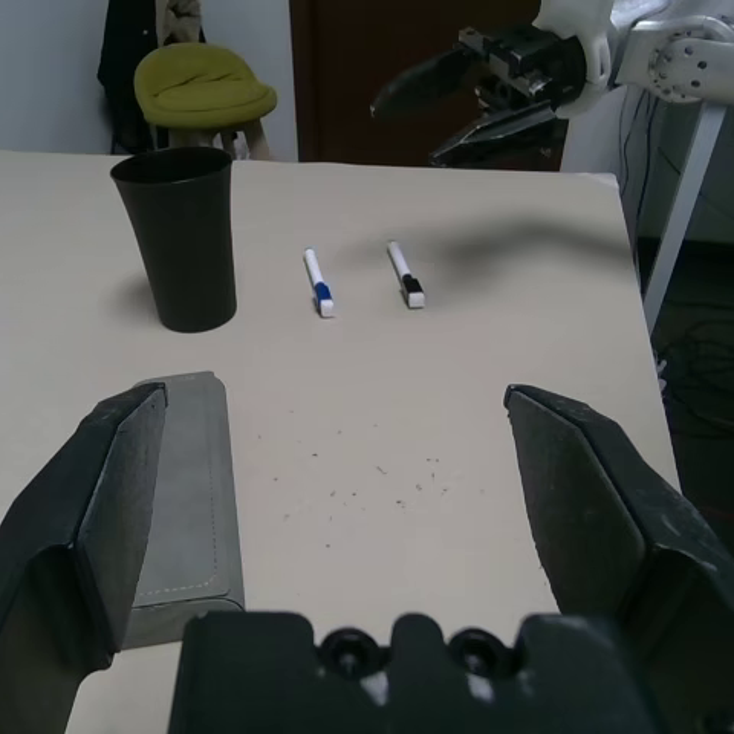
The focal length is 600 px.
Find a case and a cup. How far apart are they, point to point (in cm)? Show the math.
Case: pixel (185, 488), depth ≈ 27.9 cm
Cup: pixel (176, 239), depth ≈ 38.9 cm
Offset in the image plane ≈ 14.2 cm
Depth offset = 38.9 - 27.9 = 11.0 cm
Distance = √(offset in the image plane² + depth offset²) = √(14.2² + 11.0²) = 18.0 cm
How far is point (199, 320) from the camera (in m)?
0.430
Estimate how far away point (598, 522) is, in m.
0.086
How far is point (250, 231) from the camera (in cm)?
58.7
